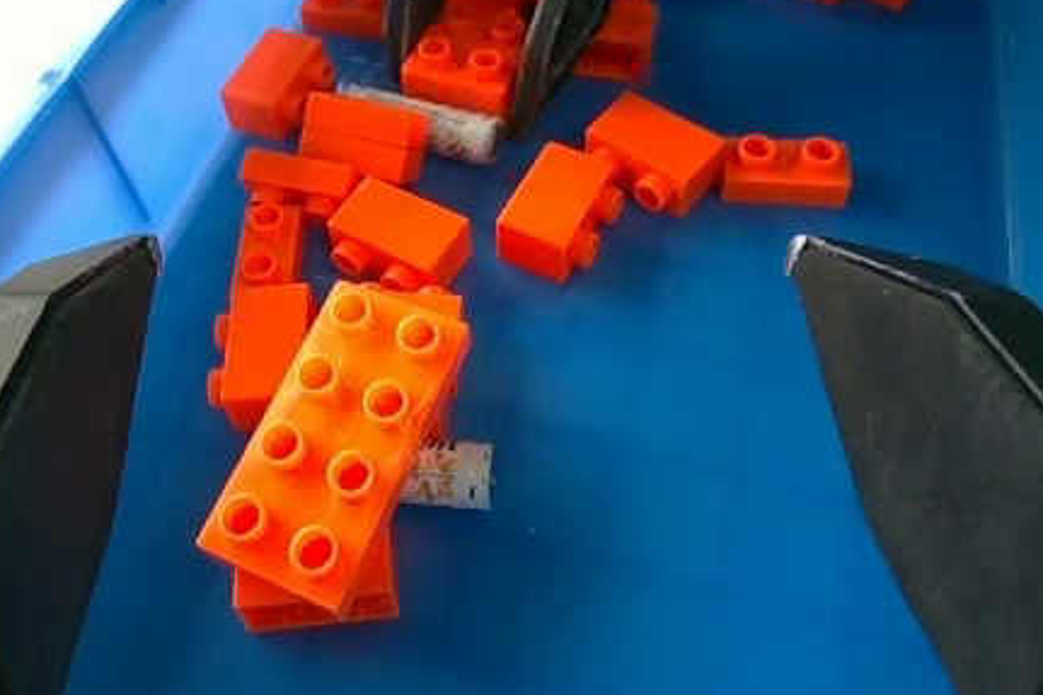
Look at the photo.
To pick up the big brick, how wide is it across?
=> About 3.0 cm
Find the depth of the battery.
=> About 25.0 cm
How far is the battery located from the big brick?
=> About 10.0 cm
